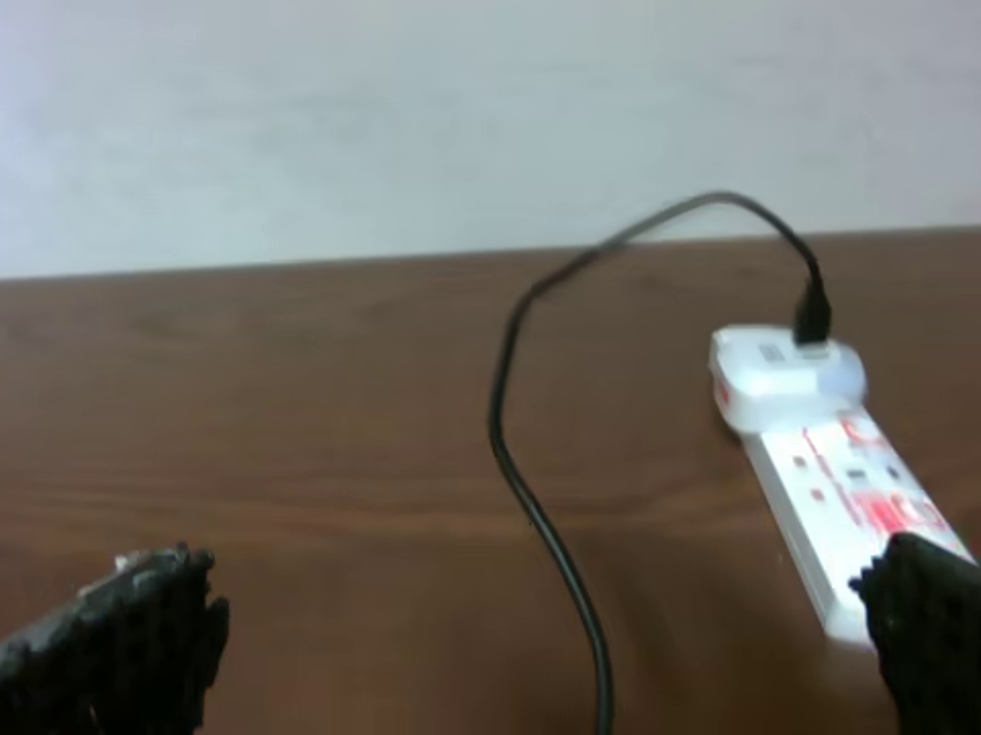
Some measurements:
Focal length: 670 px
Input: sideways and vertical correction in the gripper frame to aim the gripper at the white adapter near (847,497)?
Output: 138 mm to the right and 99 mm down.
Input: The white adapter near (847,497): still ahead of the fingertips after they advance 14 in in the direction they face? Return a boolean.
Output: False
